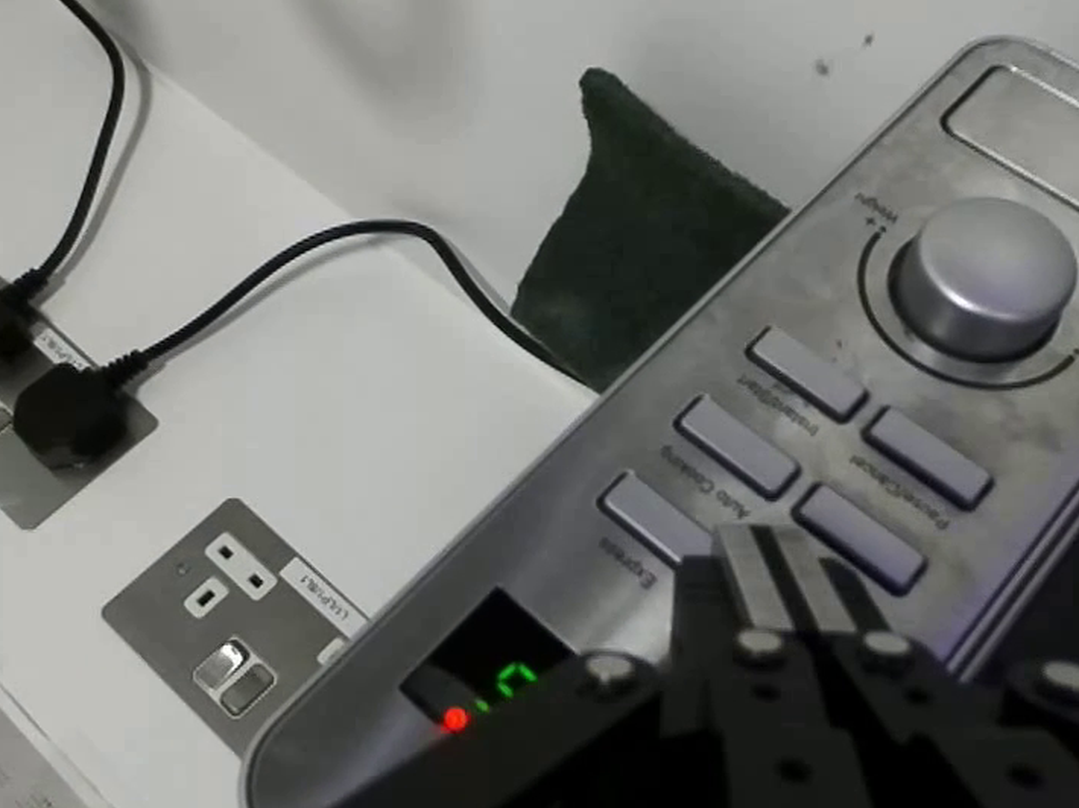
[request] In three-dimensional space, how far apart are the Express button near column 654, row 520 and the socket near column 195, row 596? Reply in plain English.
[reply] It comes to 14.7 inches.
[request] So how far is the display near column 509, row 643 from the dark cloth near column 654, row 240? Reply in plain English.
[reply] It's about 10.0 inches.
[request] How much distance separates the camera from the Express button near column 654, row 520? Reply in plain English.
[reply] It's about 7.2 inches away.
